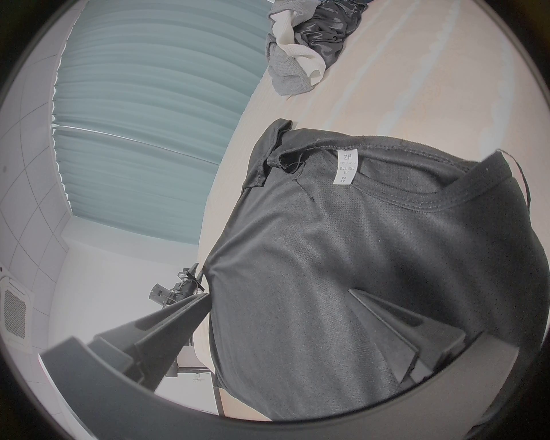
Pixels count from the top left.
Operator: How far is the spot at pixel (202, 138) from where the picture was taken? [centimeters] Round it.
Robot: 131 cm
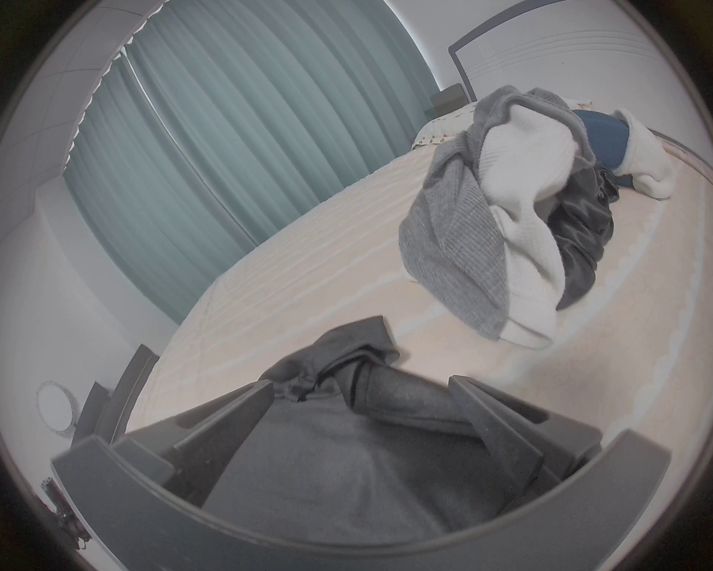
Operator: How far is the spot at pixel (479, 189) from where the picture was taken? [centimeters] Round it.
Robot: 12 cm
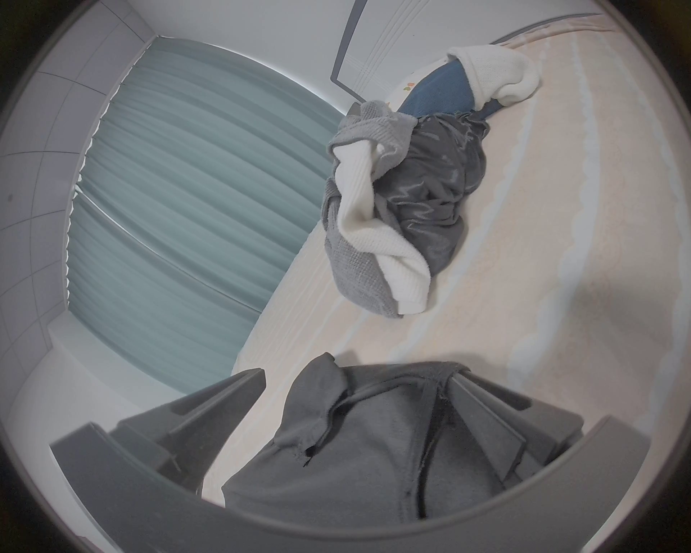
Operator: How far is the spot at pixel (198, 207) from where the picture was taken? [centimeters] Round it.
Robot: 113 cm
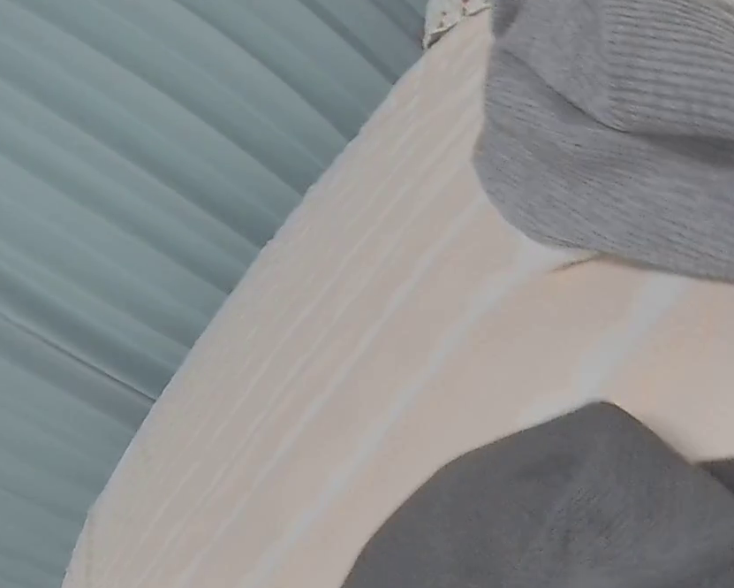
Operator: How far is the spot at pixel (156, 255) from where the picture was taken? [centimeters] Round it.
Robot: 131 cm
